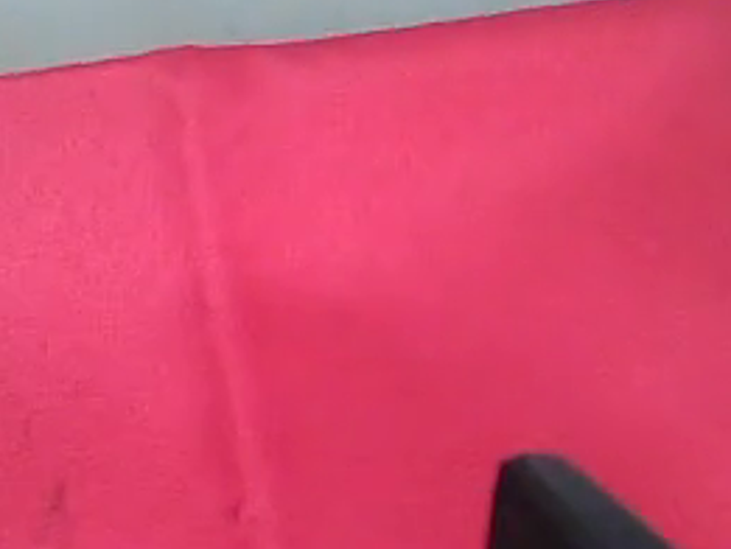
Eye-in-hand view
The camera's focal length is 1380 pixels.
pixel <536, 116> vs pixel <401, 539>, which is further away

Pixel <536, 116> is deeper.

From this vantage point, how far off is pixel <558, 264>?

Somewhere near 30.5 cm.

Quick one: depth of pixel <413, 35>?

Looks like 32.1 cm.

